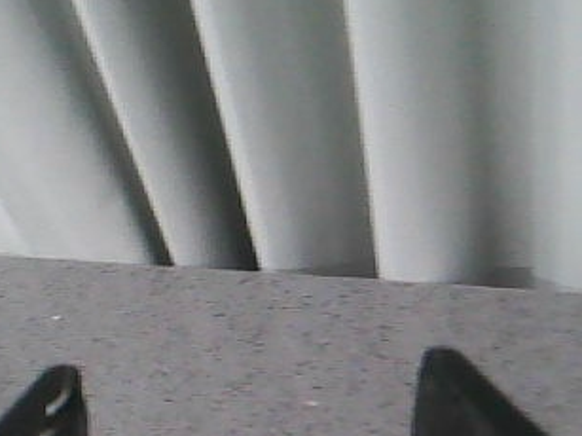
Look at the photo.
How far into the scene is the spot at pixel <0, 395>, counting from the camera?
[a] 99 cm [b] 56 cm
[b] 56 cm
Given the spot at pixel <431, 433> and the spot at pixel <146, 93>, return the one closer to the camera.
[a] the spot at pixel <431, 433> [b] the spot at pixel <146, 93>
[a] the spot at pixel <431, 433>
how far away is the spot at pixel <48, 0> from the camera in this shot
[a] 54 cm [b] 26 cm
[a] 54 cm
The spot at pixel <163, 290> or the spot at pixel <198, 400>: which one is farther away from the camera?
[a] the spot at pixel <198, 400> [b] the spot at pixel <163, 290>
[b] the spot at pixel <163, 290>
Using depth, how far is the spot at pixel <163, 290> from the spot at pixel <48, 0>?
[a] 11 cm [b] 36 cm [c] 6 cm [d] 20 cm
[d] 20 cm
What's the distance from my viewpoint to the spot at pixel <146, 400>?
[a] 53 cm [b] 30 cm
[a] 53 cm
